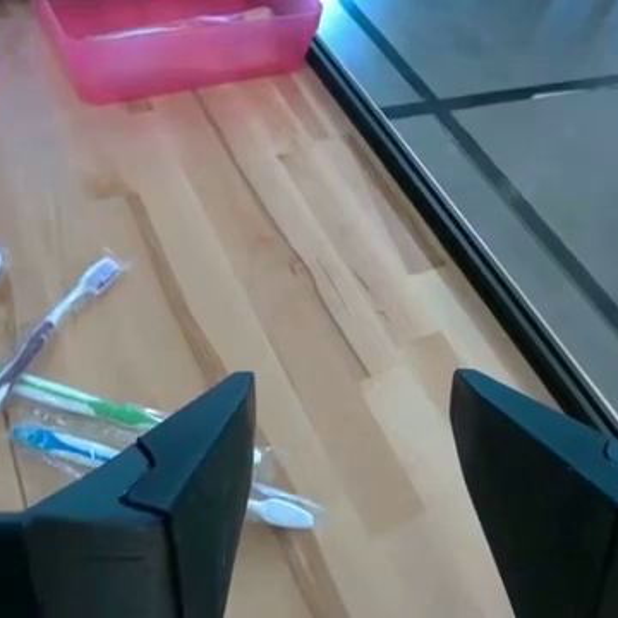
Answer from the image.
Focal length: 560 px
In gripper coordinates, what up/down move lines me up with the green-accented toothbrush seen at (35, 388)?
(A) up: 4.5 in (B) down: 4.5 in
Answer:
B
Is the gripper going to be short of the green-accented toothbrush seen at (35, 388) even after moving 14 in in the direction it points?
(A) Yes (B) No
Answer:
B
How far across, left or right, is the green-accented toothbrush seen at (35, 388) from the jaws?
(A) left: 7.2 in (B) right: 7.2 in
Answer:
A
